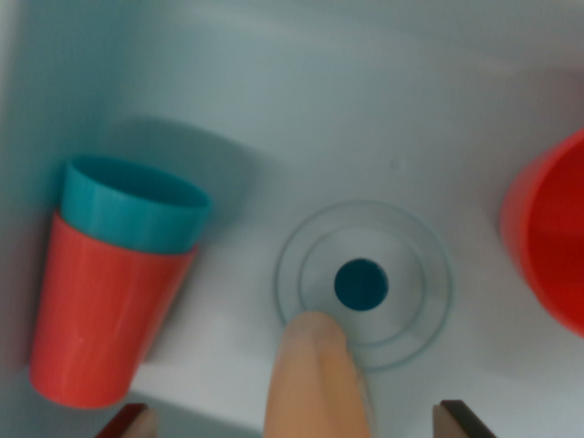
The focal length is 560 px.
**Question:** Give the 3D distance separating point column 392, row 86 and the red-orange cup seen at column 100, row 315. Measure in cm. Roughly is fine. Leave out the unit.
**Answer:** 11

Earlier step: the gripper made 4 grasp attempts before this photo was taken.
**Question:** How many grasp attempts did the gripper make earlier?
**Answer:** 4 grasp attempts

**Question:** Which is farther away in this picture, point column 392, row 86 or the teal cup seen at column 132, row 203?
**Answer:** point column 392, row 86

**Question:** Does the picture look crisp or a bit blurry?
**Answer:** A bit blurry

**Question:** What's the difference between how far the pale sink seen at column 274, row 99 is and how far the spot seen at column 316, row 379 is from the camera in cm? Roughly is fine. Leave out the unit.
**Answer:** 4

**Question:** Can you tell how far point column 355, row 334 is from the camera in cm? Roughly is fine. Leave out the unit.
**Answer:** 19

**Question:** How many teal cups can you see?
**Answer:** There is one teal cup.

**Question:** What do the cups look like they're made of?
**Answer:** They seem to be made of plastic.

